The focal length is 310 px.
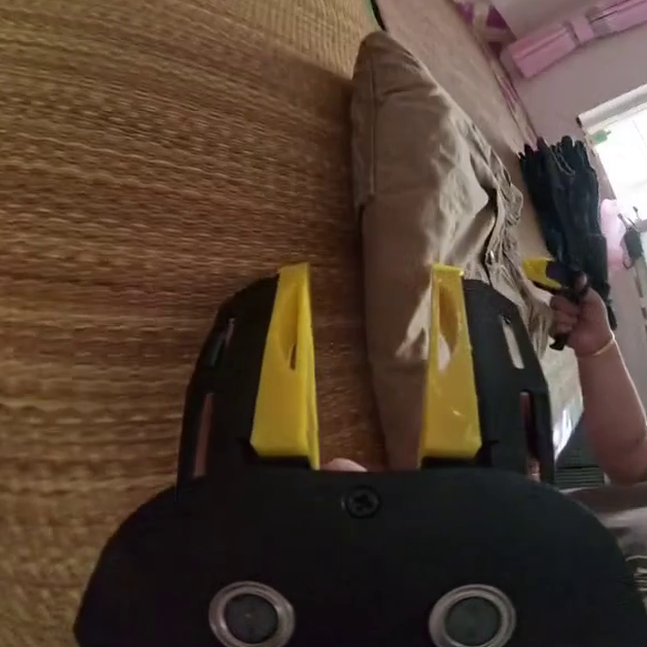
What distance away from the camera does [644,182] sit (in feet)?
4.357

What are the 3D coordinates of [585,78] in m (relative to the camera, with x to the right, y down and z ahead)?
(1.957, -1.783, 1.308)

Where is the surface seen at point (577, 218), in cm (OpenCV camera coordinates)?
(87.1, -33.1, 80.3)

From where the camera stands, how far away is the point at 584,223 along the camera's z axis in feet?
2.639

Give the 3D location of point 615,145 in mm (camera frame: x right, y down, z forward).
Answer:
(2172, -1238, 1403)

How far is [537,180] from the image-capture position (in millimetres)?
835

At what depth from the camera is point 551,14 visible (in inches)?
48.74

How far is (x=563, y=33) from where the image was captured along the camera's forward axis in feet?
3.832

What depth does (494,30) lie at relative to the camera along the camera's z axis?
1540 millimetres

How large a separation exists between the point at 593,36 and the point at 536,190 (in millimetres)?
2089

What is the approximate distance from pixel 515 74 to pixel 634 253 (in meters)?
1.756

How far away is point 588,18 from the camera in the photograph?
0.958 metres

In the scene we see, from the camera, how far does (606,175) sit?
58.40 inches

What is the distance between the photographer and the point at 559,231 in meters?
0.870
